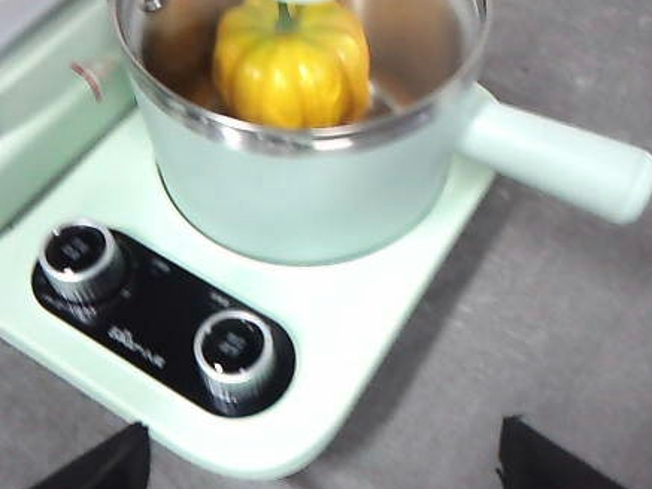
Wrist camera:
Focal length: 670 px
Estimate the camera's range to the yellow-orange pumpkin at x=291, y=60. Tell me briefly.
The depth is 0.32 meters.

How far from the camera would you say pixel x=591, y=97 is? Tell me briefly.
It's roughly 0.47 meters from the lens.

What depth would a depth sensor at the camera report for pixel x=590, y=324? Tell me briefly.
0.37 meters, roughly.

Pixel x=127, y=437 or pixel x=487, y=421, which one's closer? Tell me briefly.
I'd say pixel x=127, y=437.

quick check: pixel x=323, y=149 or pixel x=78, y=12 closer to cam? Tell me briefly.
The nearer one is pixel x=323, y=149.

distance from camera to pixel x=331, y=473? Tell me briefly.
Close to 0.32 meters.

